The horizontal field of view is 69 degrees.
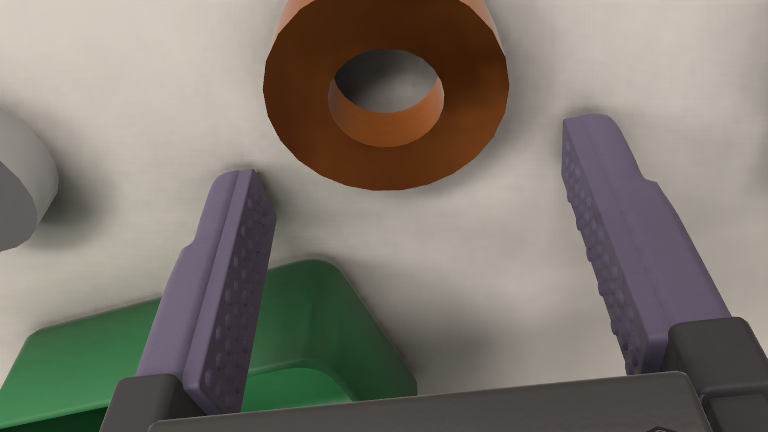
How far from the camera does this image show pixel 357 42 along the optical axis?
0.097 m

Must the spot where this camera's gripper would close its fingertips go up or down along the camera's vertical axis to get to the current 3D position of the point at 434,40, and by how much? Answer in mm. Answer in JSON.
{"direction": "up", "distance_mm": 20}

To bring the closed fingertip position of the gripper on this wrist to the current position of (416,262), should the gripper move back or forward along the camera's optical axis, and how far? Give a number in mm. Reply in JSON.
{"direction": "forward", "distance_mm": 28}

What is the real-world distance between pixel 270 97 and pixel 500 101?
0.043 meters

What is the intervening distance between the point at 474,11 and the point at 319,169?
0.147ft

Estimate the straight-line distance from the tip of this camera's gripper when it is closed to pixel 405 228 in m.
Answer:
0.023

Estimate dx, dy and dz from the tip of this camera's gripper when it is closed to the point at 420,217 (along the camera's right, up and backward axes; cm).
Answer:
(0.4, -1.1, -1.5)

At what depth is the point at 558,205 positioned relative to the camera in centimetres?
14.2

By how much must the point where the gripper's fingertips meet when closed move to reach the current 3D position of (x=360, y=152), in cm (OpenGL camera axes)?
(-1.1, 0.2, 1.6)

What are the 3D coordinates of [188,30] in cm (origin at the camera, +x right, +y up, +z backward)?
(-3.8, 3.6, -10.8)

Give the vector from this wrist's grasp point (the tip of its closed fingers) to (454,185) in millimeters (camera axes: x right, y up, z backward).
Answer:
(12, -3, -7)

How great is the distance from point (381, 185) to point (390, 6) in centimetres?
4.0

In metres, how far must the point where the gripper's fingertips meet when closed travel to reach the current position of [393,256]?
0.034

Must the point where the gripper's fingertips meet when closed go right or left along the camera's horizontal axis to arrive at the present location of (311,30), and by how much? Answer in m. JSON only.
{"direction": "left", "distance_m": 0.018}

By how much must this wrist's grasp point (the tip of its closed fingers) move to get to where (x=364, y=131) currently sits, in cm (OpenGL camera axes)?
(-1.0, 0.7, 1.4)

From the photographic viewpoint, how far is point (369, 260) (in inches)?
6.18

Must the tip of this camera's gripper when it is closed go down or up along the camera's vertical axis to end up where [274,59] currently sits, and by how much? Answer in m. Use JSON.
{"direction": "up", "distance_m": 0.017}

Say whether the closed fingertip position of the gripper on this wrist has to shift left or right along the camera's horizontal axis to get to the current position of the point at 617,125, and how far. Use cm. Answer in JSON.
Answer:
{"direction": "right", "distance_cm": 4.2}

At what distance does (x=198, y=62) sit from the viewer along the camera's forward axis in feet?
0.370

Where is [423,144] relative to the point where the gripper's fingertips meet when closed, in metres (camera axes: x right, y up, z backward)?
(0.002, 0.004, 0.017)
